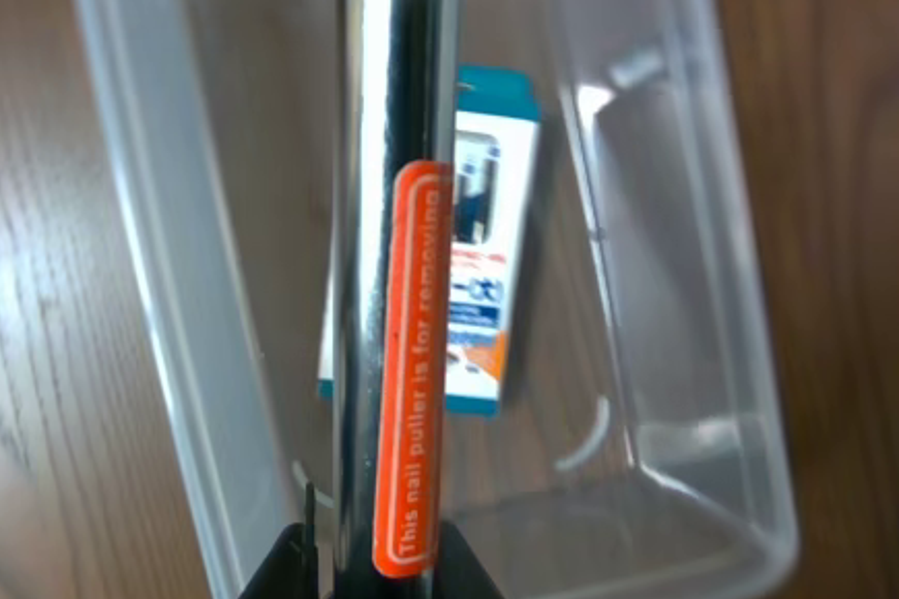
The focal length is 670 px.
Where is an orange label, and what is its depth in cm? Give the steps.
Position in the image: (420, 230)
Edges: (403, 577), (423, 161)
Apparent size = √((423 - 403)² + (577 - 161)²) = 416 px
True size ≈ 4.1 cm
Distance = focal length · true size / apparent size = 670 · 4.1 / 416 = 6.6 cm
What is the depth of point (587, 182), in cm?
30.2
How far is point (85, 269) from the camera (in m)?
0.304
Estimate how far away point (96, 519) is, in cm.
31.1
